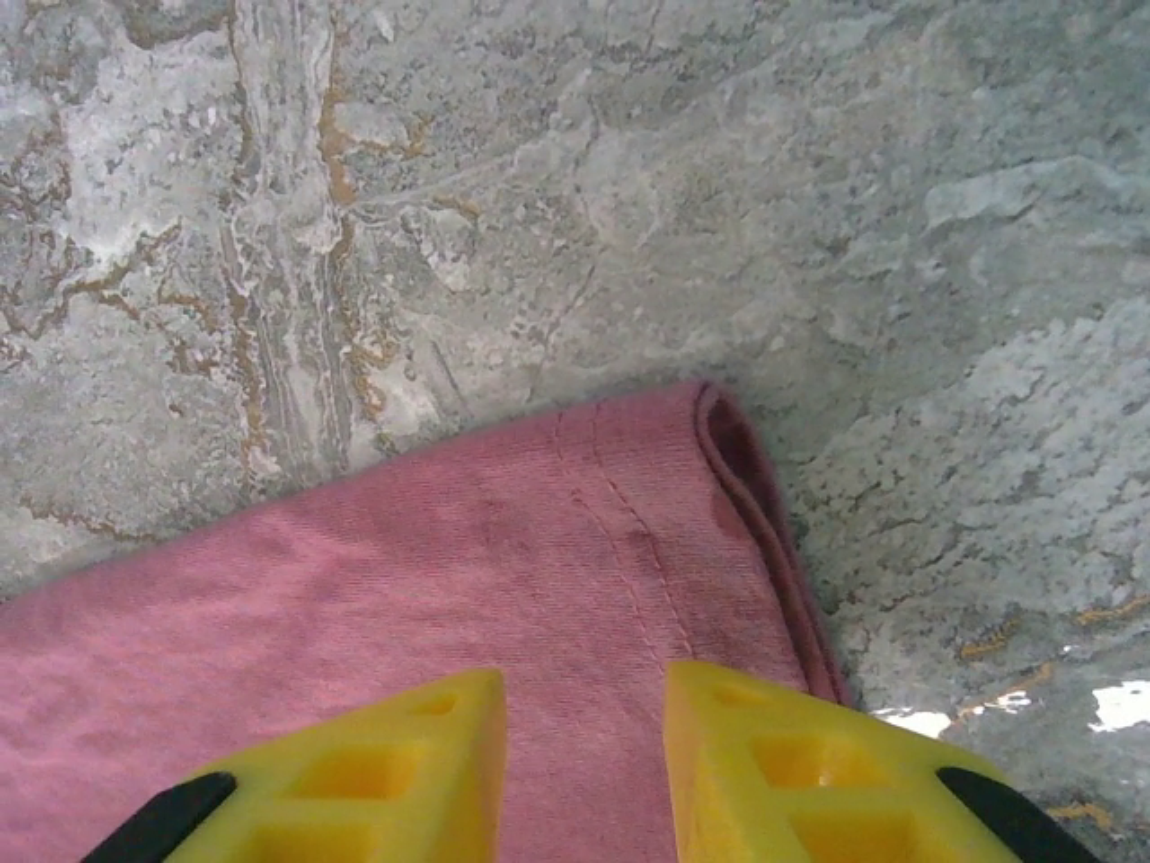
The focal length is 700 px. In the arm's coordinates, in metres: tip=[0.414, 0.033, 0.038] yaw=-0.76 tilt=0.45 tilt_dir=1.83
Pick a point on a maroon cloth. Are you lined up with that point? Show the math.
Maroon cloth: at (572, 549)
Where the gripper would land: (624, 641)
Gap right in the picture ~ -0.008 m
Gap up in the picture ~ 0.014 m
Picture right, in the arm's axes = (cos(yaw), sin(yaw)) = (cos(-0.76), sin(-0.76)) = (0.725, -0.689)
Picture up, in the arm's axes = (-sin(yaw), cos(yaw)) = (0.689, 0.725)
Move = gap right * picture right + gap up * picture up = -0.008 * (0.725, -0.689) + 0.014 * (0.689, 0.725) = (0.004, 0.016) m
Target = tip + move = (0.414, 0.033) + (0.004, 0.016) = (0.418, 0.049) m
Distance to move = sqrt(0.004**2 + 0.016**2) = 0.016 m
Lined up (within 0.02 m)? 0.016 < 0.02, so yes
